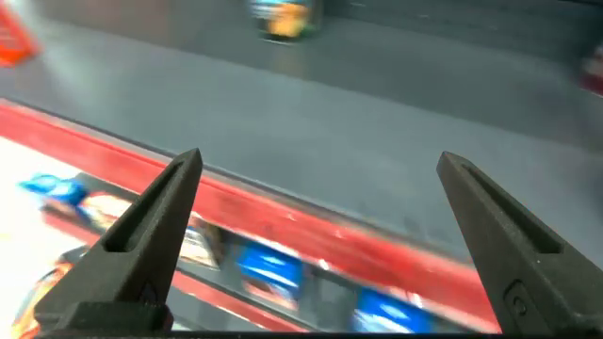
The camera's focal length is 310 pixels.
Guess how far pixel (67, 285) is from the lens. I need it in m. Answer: roughly 0.066 m
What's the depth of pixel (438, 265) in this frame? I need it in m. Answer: roughly 0.204 m
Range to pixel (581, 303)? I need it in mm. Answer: roughly 64 mm
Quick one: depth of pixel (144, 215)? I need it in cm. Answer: roughly 8.9 cm
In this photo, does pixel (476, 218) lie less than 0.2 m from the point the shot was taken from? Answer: yes
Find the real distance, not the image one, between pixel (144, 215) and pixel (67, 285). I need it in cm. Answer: roughly 2.6 cm
